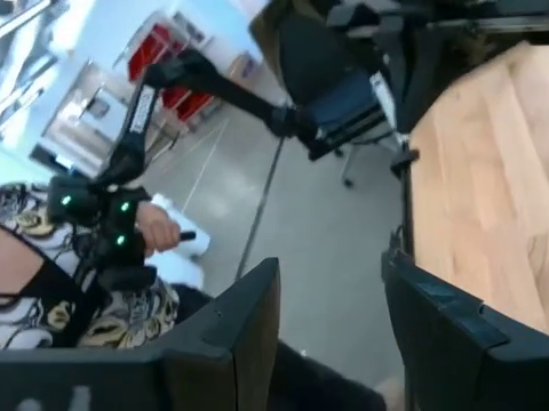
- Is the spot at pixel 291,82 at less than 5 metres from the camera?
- Yes
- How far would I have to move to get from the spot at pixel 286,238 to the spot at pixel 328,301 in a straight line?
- Around 0.73 metres
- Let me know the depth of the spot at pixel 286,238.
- Around 2.50 metres
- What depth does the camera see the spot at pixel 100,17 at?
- Around 5.10 metres
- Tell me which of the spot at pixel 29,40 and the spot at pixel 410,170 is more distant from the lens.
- The spot at pixel 29,40
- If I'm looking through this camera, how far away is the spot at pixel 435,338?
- Around 0.07 metres
